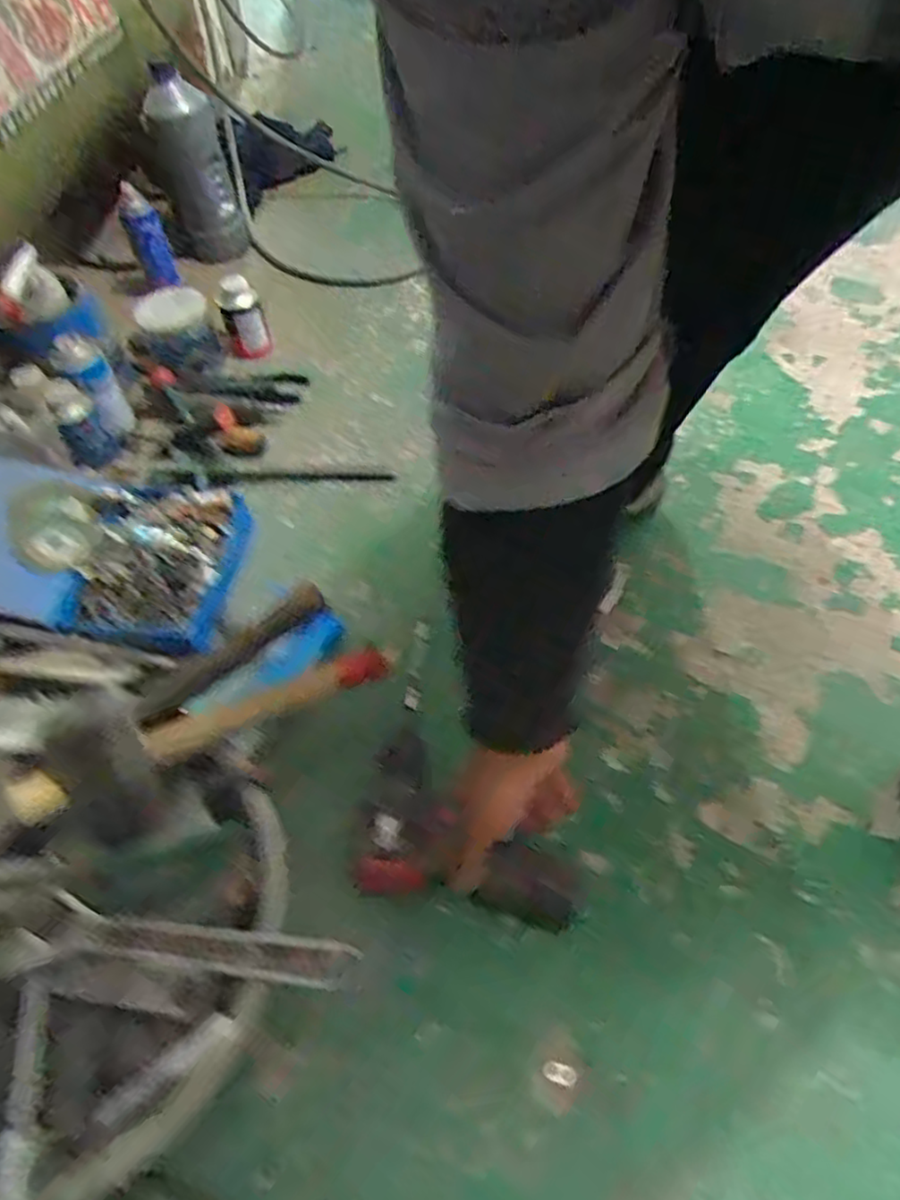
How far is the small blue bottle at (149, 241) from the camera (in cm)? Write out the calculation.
Edge pixels: (124, 181), (169, 287)
True size ~ 18.6 cm
Size in the image = sqrt((169 - 124)**2 + (287 - 181)**2) = 115 px
Focal length ~ 690 px
Depth = focal length * true size / size in the image = 690 * 18.6 / 115 = 111.6 cm
